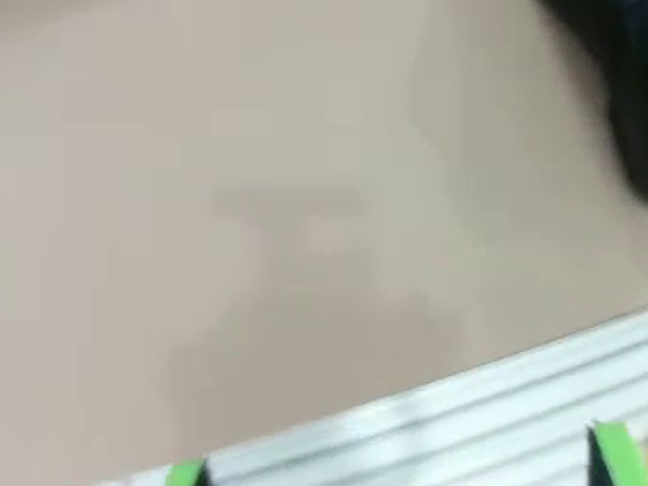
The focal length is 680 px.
Prompt: i need the depth for the surface at (352,371)
Response: 39.2 centimetres

Prompt: Can you tell how far the surface at (466,315) is from the camera?
Response: 39.3 centimetres

Prompt: Now find how far the surface at (190,323) is from the surface at (246,287).
Response: 3.9 centimetres

Prompt: How far are the surface at (423,129) and the surface at (352,371) from each other?
Response: 14.8 centimetres

Prompt: How far from the surface at (468,107) is the surface at (466,315)?
Response: 12.4 centimetres

Prompt: How far away does the surface at (423,129) sit from the point where this was shot?
Response: 38.9 centimetres

Prompt: What's the distance to the surface at (246,287) from the camera position?
Response: 38.7 centimetres

